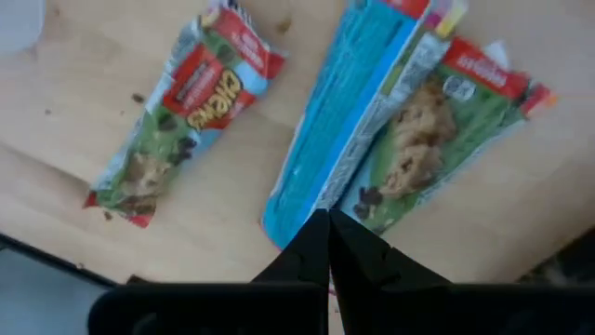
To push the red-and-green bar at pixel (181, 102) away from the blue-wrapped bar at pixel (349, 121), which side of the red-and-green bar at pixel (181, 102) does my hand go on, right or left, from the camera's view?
right
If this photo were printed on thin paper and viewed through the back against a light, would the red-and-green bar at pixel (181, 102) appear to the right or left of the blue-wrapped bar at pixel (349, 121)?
right
